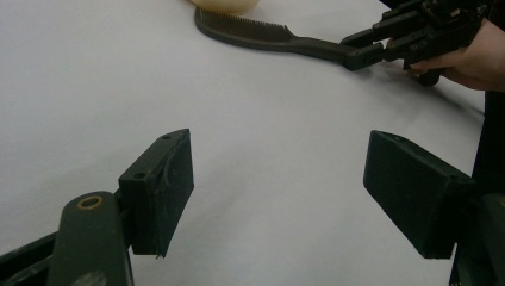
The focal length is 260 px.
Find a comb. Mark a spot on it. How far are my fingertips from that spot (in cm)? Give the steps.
Where the fingertips would meet: pixel (275, 147), depth ≈ 11.2 cm
Comb: pixel (237, 31), depth ≈ 25.9 cm
Ahead = object depth - fingertip depth = 25.9 - 11.2 = 14.7 cm
Right of the fingertips ≈ -2.5 cm
Down from the fingertips ≈ -11.4 cm
Straight-line distance = sqrt(ahead^2 + right^2 + down^2) = sqrt(14.7^2 + (-2.5)^2 + (-11.4)^2) = 18.8 cm
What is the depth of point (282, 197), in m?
0.175
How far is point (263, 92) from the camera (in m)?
0.231
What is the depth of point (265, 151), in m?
0.192
